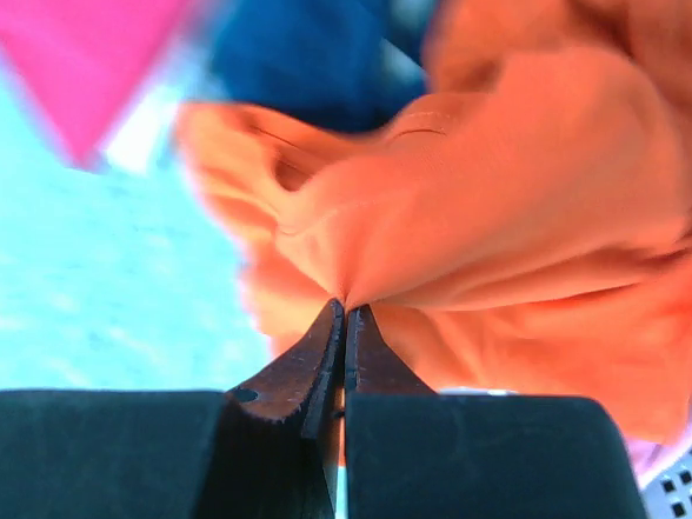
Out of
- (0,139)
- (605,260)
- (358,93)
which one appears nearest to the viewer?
(605,260)

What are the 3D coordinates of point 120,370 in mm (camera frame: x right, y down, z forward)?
(-267, 131, 558)

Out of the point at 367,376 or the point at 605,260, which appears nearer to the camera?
the point at 367,376

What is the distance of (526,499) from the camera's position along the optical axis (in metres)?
0.029

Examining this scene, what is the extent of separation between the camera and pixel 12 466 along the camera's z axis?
3.2 cm

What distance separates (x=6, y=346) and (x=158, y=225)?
38.8 centimetres

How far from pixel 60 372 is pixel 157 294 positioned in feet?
0.804

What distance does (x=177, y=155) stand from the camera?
1.400 ft

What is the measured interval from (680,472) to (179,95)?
47.0 centimetres

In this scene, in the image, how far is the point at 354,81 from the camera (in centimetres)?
25.9

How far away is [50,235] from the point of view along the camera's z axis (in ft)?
1.803

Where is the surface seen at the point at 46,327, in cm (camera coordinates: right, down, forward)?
(-38.4, 8.7, 60.5)

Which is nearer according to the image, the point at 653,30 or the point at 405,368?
the point at 405,368

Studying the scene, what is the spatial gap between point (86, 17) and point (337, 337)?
14.21 inches

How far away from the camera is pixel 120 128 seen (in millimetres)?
411

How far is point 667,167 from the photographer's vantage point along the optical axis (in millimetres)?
184

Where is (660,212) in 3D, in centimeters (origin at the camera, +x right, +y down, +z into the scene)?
(13.5, -2.0, 19.1)

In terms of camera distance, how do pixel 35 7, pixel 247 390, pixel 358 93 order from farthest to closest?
pixel 35 7 > pixel 358 93 > pixel 247 390

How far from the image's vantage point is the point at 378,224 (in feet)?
0.507

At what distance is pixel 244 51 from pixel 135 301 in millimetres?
353

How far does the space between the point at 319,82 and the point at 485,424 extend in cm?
25.2

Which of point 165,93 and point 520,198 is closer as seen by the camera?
point 520,198

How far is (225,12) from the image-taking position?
23.7 centimetres
